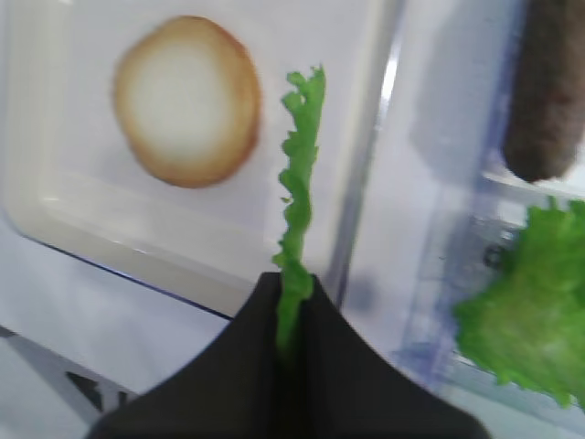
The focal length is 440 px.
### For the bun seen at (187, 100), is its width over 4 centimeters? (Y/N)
Y

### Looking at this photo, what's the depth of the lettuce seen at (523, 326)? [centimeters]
17.9 centimeters

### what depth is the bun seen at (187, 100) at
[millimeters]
254 millimeters

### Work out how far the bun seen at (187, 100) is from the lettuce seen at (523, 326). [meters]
0.201 meters

